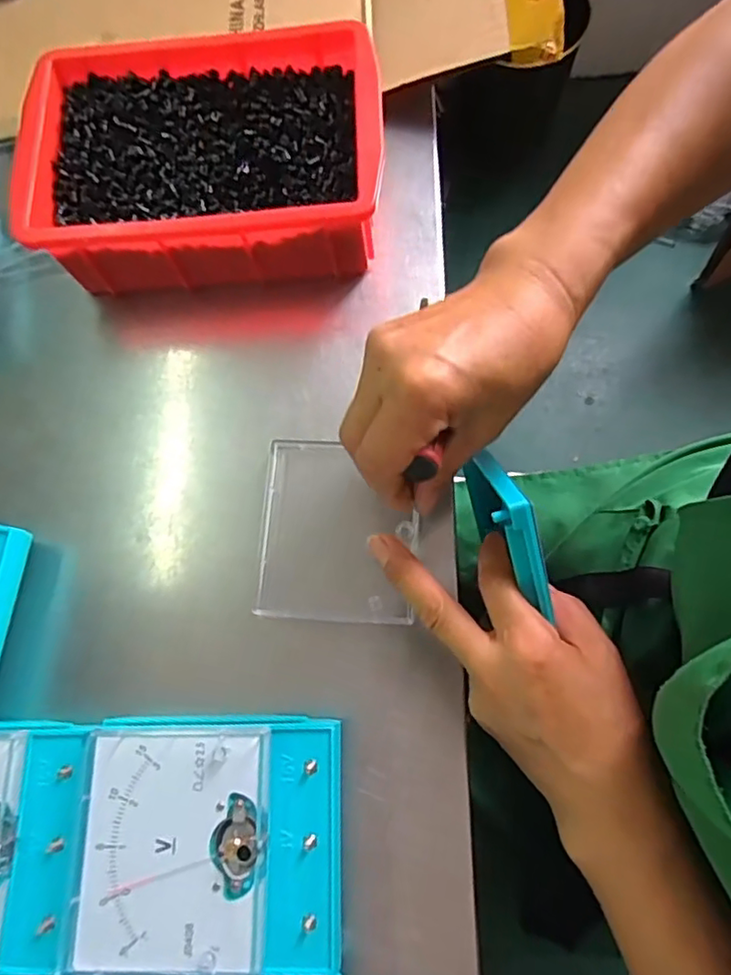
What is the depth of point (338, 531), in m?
0.319
